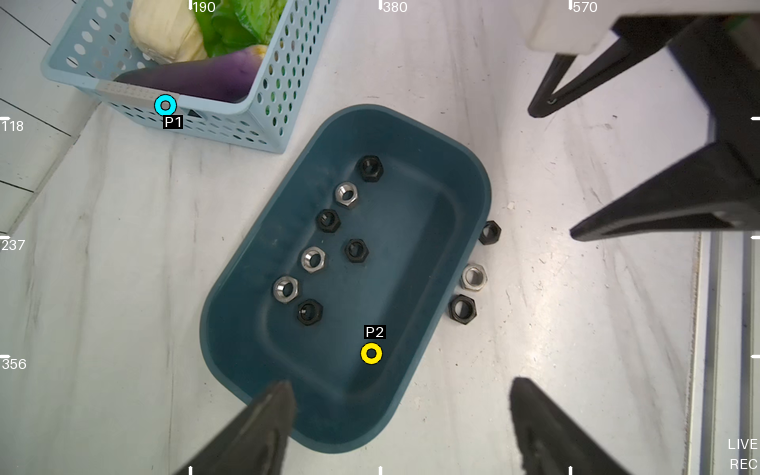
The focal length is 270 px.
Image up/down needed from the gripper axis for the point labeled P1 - Up
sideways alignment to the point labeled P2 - 1.7cm left
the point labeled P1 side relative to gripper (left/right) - Left
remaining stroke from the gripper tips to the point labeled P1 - 18.9cm
